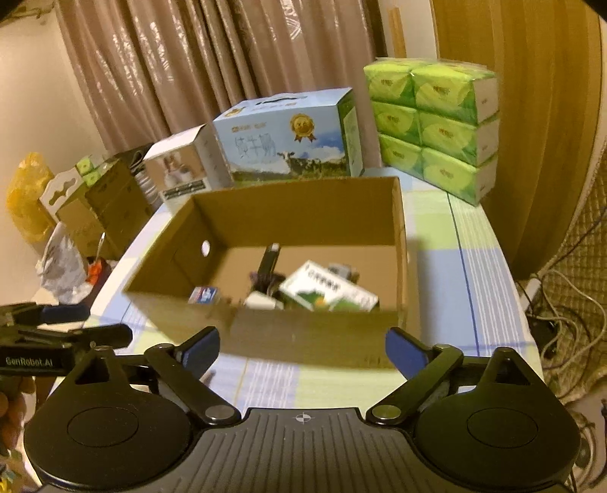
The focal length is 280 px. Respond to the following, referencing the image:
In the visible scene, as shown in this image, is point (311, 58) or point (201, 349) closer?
point (201, 349)

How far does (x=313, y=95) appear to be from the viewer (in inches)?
19.16

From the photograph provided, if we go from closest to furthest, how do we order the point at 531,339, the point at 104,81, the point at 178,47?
the point at 531,339 < the point at 178,47 < the point at 104,81

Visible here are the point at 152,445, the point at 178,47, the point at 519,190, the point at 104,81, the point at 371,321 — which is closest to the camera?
the point at 152,445

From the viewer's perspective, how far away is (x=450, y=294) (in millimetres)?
355

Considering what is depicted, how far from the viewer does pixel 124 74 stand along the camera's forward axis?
3.724ft

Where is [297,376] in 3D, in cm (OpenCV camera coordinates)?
(-0.6, 13.9, 32.9)

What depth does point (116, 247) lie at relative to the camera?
1.107 meters

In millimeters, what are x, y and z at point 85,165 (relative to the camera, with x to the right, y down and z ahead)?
(-1132, -508, 1103)

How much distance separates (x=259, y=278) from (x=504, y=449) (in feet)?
1.234

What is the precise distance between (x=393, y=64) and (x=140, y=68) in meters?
1.442

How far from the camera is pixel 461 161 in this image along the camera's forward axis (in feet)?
1.410

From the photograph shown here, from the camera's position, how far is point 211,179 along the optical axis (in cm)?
59.6

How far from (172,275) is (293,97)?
40.2cm

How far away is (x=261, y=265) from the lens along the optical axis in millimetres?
466

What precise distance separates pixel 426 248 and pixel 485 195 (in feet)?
0.659

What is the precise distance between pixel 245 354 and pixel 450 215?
414 mm

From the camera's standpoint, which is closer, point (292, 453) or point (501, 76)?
point (292, 453)

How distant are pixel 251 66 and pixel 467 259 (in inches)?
52.54

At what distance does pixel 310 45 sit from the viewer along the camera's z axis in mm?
1020

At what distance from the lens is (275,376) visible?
1.101 ft

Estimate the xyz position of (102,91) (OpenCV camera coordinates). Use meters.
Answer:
(-1.307, -1.122, 1.255)

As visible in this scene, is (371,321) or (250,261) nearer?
(371,321)
